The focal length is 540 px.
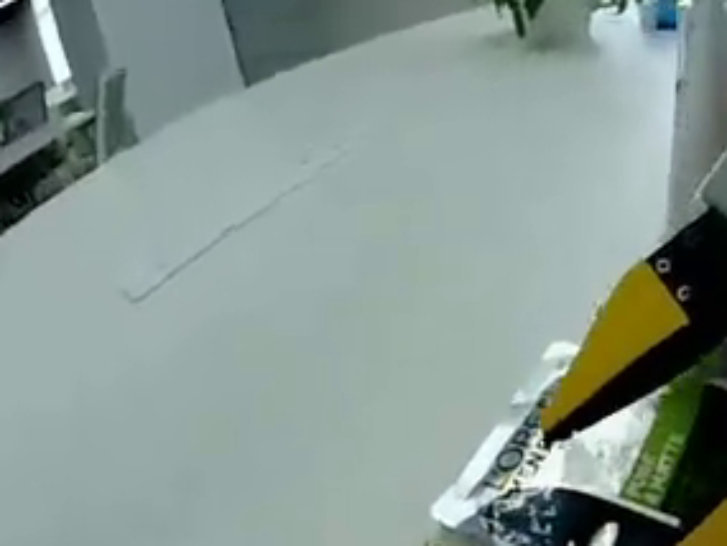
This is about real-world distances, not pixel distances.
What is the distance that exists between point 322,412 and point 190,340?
131mm

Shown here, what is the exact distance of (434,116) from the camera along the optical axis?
2.024 ft

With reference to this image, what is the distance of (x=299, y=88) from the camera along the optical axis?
3.062ft

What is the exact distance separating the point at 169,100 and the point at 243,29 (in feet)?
3.728

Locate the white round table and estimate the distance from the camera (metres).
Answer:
[184, 332], 0.360 metres

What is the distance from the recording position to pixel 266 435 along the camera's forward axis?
0.263 m

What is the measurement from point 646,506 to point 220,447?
20.5 centimetres

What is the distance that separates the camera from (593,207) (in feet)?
1.212

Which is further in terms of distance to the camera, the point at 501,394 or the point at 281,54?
the point at 281,54

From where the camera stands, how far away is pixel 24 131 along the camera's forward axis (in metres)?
2.971

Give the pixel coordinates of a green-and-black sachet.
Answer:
(707,486)

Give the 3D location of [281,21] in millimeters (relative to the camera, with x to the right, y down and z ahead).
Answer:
(-590, -1681, 3323)

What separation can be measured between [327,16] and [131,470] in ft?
10.796

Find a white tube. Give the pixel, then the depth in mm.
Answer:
(707, 65), 140 mm

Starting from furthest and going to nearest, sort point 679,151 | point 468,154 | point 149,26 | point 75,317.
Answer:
1. point 149,26
2. point 468,154
3. point 75,317
4. point 679,151

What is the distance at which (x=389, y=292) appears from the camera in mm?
337

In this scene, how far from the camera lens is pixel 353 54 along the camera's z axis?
3.650 ft

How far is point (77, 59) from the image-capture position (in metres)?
2.641

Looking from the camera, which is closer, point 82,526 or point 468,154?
point 82,526

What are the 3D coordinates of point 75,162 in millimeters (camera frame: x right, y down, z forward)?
(-1705, -698, 2824)
